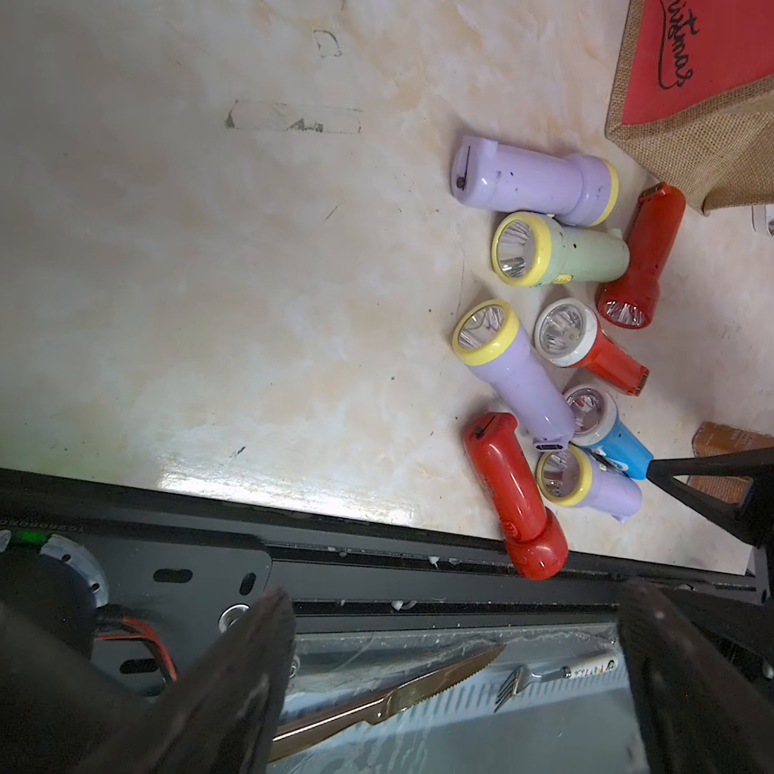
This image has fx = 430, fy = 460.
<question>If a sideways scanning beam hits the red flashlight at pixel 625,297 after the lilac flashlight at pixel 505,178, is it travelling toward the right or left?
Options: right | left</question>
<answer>right</answer>
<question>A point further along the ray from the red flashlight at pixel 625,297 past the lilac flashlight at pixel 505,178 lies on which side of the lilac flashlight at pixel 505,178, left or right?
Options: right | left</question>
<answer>left</answer>
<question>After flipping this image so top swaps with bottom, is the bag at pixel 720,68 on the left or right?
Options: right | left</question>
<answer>right</answer>
